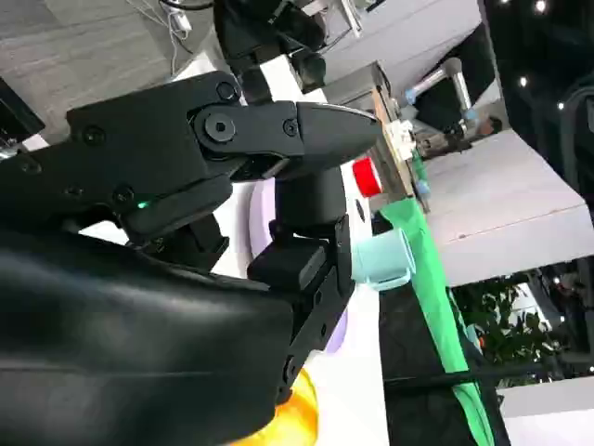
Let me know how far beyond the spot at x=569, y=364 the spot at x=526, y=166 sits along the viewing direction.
Around 2.09 m deeper.
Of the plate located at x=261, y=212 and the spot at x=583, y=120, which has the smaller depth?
Closer: the plate located at x=261, y=212
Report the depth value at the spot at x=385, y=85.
Looks like 2.41 m.
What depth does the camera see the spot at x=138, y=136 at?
About 0.07 m from the camera.
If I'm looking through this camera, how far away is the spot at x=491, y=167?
Maybe 2.93 m.
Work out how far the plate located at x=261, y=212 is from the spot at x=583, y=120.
About 4.33 m apart.
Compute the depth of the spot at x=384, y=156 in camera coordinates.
The spot at x=384, y=156 sits about 2.05 m away.
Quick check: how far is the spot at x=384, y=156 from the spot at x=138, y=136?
About 2.08 m apart.
